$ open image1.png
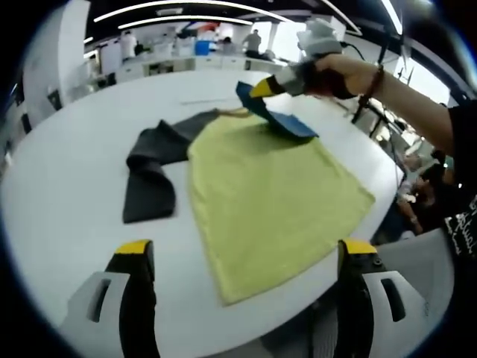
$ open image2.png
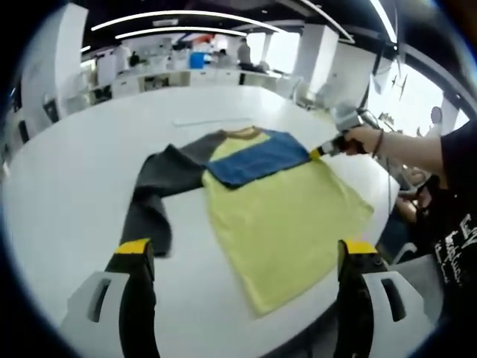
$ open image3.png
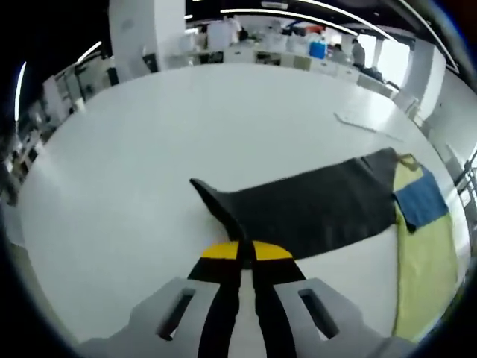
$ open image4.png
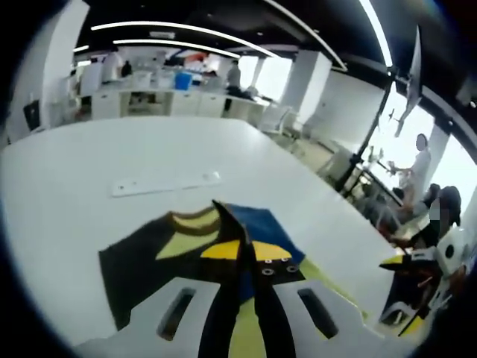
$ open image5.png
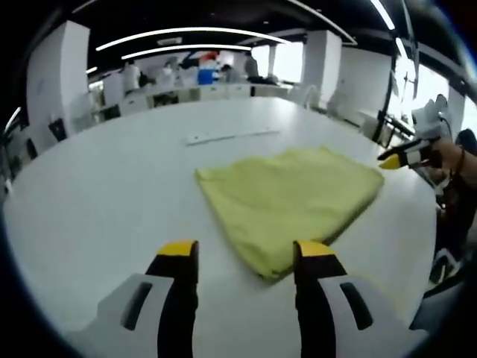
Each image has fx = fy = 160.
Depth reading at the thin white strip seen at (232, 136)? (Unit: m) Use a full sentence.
The range from the camera to the thin white strip seen at (232, 136) is 0.421 metres.
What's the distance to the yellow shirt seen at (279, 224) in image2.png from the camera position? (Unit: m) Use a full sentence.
Looking through the camera, the yellow shirt seen at (279, 224) in image2.png is about 0.253 metres away.
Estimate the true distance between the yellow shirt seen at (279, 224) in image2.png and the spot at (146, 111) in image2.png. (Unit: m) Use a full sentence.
Taking depth into account, the yellow shirt seen at (279, 224) in image2.png and the spot at (146, 111) in image2.png are 0.638 metres apart.
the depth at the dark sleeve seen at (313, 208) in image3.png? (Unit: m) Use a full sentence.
From where the picture was taken, the dark sleeve seen at (313, 208) in image3.png is about 0.178 metres away.
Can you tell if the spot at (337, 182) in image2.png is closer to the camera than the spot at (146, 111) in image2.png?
Yes
